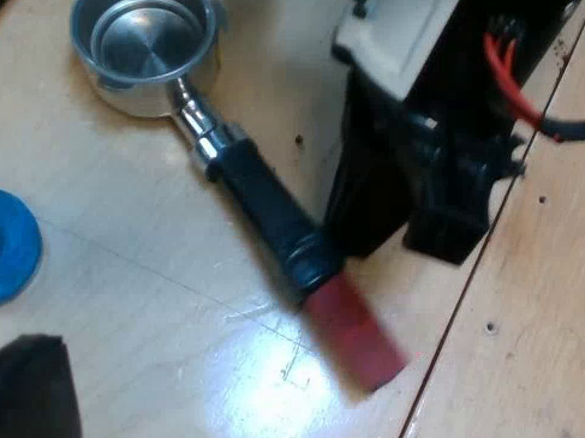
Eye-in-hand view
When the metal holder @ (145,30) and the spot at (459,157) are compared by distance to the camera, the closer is the spot at (459,157).
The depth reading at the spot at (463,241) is 0.21 m.
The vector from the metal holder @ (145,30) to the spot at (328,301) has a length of 0.15 m.
